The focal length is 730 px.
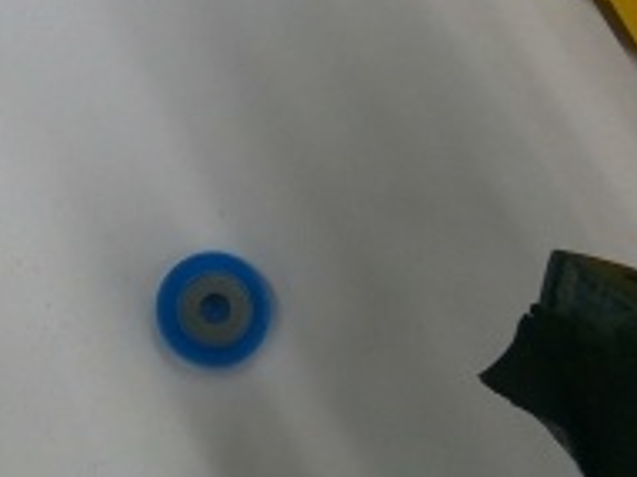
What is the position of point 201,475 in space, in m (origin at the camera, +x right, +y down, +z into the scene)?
(-0.030, 0.060, 0.181)

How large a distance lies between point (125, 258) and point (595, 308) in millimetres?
124

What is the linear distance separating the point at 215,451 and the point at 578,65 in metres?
0.147

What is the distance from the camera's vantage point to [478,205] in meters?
0.208

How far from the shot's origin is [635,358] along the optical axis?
8.5 cm

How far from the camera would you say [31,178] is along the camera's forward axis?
18.2cm

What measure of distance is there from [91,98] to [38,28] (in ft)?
0.082

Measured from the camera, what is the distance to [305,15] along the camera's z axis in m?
0.206

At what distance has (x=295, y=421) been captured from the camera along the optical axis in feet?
0.617

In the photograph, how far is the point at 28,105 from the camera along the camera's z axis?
185 millimetres

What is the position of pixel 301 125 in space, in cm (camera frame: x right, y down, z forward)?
(-0.5, -3.1, 20.1)

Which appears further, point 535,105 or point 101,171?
point 535,105

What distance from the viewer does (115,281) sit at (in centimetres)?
18.3

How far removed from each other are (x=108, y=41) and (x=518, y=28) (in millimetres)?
115

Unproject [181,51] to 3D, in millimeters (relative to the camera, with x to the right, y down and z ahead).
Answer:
(-38, -51, 196)

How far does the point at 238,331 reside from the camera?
182 mm

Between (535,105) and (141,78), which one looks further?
(535,105)

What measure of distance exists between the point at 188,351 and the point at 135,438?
26mm

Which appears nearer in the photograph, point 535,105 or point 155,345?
point 155,345

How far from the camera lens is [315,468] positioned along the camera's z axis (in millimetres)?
187
